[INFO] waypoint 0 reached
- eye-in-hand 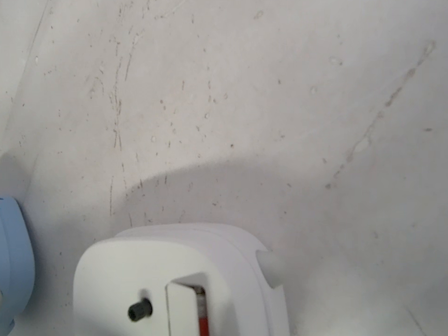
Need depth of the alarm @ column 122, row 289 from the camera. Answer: 118 mm
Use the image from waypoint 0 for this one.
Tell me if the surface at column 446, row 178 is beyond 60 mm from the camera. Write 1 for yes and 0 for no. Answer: 1
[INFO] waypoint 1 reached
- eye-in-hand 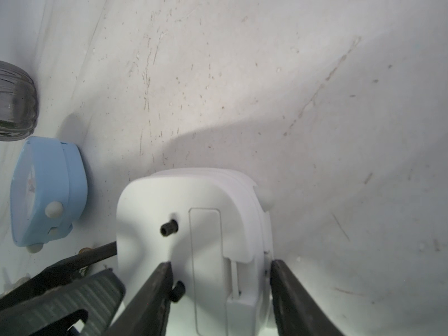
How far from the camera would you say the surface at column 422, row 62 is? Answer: 81 mm
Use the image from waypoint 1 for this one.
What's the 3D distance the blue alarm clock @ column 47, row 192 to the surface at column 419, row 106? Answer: 258 mm
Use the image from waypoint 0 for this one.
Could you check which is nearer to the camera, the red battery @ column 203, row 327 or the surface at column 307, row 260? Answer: the red battery @ column 203, row 327
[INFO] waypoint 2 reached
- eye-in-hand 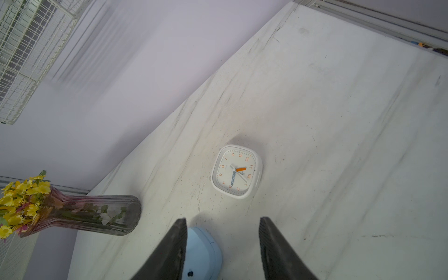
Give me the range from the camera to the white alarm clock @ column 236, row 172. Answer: 304 mm
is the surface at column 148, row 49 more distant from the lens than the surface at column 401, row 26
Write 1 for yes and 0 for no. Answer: 1
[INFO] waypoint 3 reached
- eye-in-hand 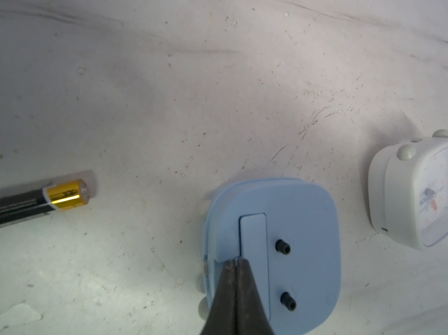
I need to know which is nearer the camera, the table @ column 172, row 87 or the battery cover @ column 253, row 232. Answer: the battery cover
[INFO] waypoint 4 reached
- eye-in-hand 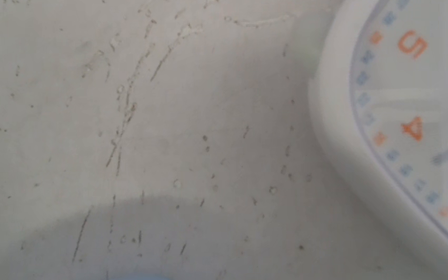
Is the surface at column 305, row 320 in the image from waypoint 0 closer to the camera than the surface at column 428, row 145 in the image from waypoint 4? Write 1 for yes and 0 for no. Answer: 0
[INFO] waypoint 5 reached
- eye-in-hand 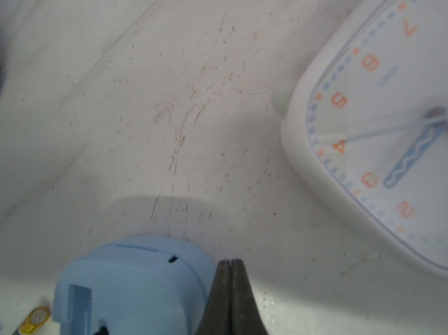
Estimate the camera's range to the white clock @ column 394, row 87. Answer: 67 mm
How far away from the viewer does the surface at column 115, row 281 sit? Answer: 97 mm
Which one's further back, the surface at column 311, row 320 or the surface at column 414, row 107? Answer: the surface at column 311, row 320
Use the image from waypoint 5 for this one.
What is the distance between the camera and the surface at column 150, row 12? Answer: 146 mm
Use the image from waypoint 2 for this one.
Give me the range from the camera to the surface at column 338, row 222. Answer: 221 mm
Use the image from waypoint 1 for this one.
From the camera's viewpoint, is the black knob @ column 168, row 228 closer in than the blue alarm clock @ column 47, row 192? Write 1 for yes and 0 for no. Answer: 1
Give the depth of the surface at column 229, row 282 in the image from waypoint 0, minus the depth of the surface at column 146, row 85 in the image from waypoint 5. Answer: -48 mm
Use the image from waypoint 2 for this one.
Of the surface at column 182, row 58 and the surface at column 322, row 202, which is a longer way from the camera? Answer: the surface at column 182, row 58
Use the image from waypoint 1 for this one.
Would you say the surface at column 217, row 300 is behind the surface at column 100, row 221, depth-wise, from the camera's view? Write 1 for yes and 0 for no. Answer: 0
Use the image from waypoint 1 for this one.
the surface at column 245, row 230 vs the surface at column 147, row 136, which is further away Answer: the surface at column 147, row 136
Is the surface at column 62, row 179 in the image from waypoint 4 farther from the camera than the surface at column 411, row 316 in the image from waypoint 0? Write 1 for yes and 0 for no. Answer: 1
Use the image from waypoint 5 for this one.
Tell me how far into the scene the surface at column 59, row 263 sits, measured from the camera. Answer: 165 mm
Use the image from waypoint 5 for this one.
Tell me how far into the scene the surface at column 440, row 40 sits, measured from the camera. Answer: 63 mm
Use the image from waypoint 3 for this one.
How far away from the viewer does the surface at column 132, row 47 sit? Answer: 124 mm
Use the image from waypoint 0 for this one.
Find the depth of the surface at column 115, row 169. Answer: 179 mm
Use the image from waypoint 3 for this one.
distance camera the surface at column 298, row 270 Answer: 112 mm
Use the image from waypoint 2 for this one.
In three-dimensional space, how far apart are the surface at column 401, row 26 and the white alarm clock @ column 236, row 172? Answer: 384 mm
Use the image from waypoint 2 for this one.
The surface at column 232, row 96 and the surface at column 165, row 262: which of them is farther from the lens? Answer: the surface at column 232, row 96
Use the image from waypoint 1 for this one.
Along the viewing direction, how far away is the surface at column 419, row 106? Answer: 82 mm
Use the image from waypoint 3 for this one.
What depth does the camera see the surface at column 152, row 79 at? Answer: 128 mm
